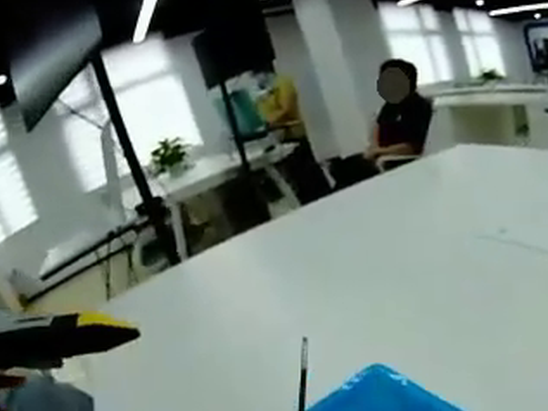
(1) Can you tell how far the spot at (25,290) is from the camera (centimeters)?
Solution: Its depth is about 346.8 centimeters.
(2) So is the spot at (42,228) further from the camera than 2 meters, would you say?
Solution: yes
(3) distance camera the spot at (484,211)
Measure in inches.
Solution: Depth: 21.8 inches.
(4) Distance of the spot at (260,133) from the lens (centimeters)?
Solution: About 189.3 centimeters.
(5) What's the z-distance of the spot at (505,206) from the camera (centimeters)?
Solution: 54.7 centimeters, roughly.
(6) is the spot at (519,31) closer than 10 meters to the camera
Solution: yes
